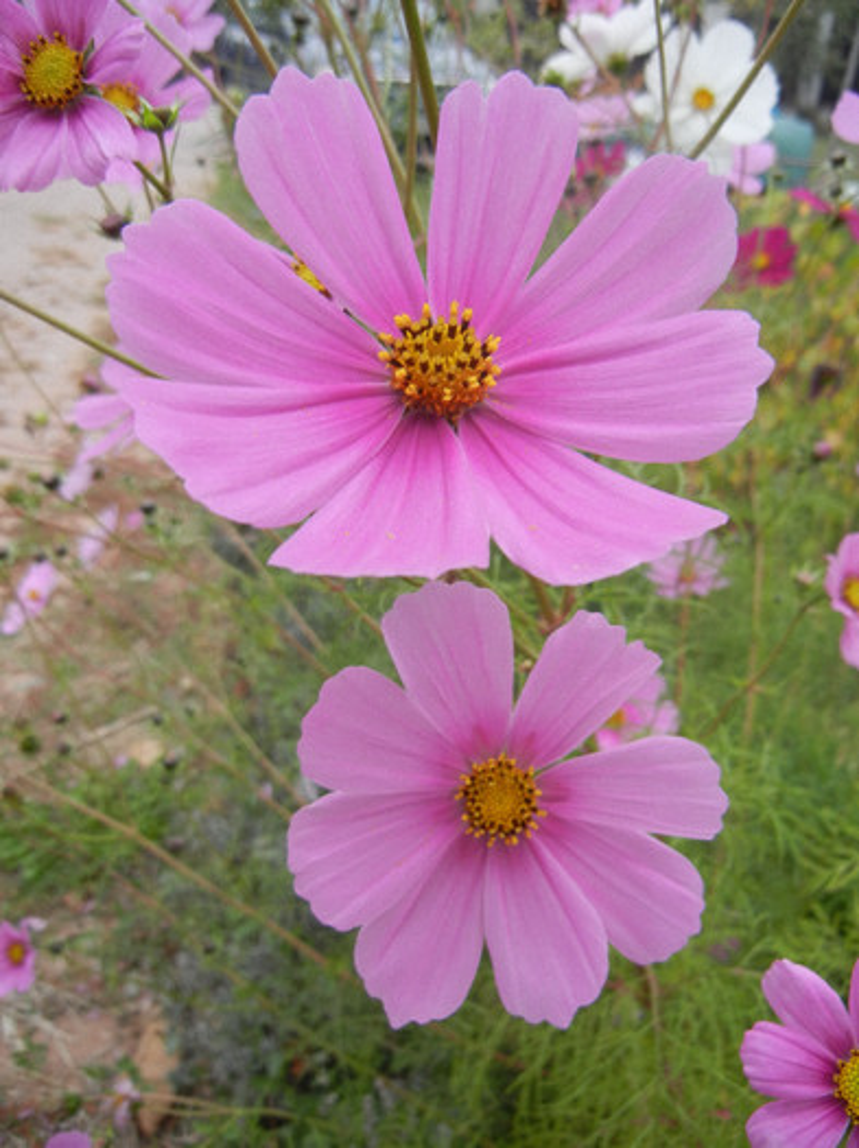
What would you say the width of the flower disc florets @ (440, 361) is? I need it in centimetres.
Roughly 1.5 centimetres
Based on this photo, what's the distance between the flower disc florets @ (440, 361) and the background flower @ (495, 814)? I need it in centimetres.
Roughly 6.7 centimetres
Edge to edge, how wide is the background flower @ (495, 814)? I need it in centimetres.
Roughly 5.8 centimetres
Distance of the pink flower petal @ (259, 444) from the lens? I need it in centimetres.
Roughly 14.0 centimetres
